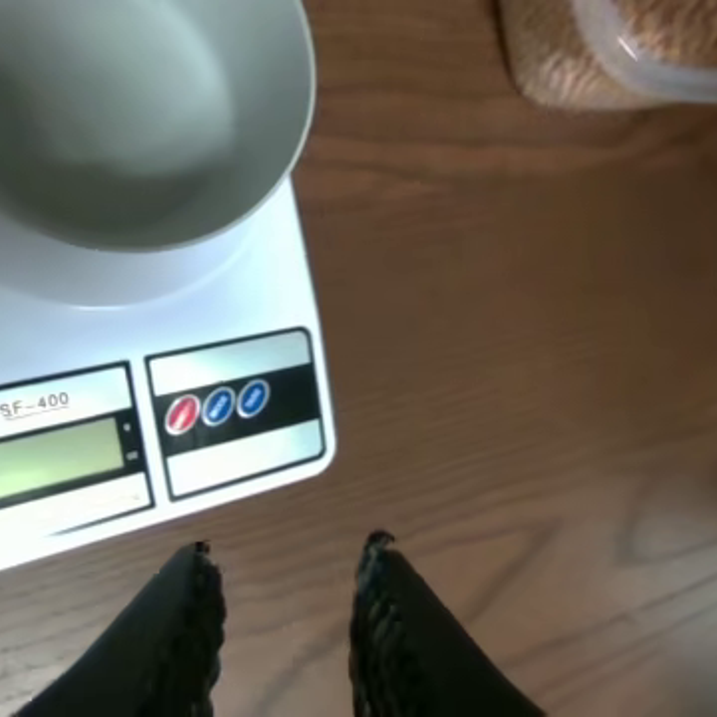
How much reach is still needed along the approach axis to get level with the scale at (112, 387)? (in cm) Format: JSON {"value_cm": 13.1}
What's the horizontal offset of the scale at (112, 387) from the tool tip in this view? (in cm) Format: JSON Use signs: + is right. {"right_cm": -6.3}
